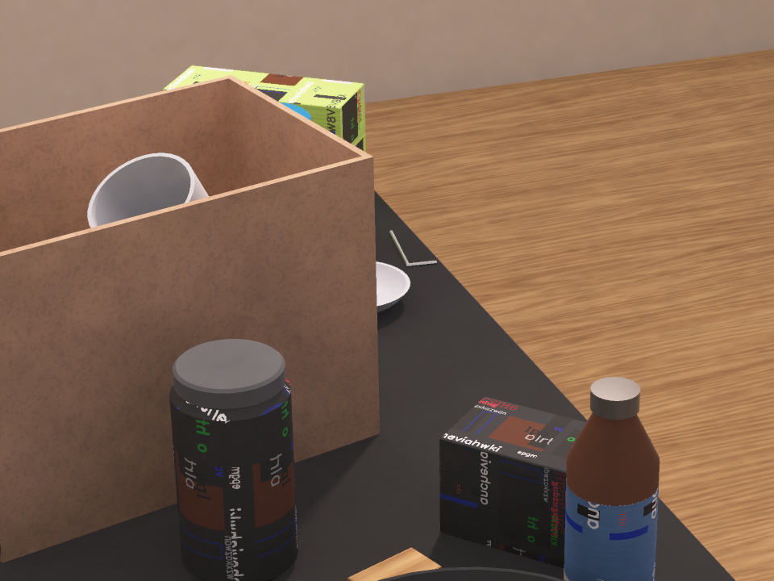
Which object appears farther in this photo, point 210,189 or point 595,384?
point 210,189

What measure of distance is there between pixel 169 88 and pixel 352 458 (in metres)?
0.536

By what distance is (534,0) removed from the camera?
418.6 centimetres

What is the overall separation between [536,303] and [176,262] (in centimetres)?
200.0

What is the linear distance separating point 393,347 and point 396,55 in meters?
2.527

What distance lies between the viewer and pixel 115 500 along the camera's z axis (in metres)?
1.434

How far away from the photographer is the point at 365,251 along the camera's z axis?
1.475 metres

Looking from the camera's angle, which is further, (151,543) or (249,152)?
(249,152)

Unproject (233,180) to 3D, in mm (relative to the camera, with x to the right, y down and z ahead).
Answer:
(-119, -85, 1630)

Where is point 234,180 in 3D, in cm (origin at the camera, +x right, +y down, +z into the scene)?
(-11.9, -8.5, 163.0)

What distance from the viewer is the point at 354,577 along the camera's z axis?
4.376 feet

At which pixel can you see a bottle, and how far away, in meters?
(612,491), 1.266 meters

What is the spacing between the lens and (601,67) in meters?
4.296

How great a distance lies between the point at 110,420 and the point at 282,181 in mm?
197

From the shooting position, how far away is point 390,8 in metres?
4.097

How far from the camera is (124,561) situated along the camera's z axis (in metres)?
1.400

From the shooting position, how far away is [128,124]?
1.559 metres

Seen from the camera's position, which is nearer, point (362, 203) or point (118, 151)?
point (362, 203)
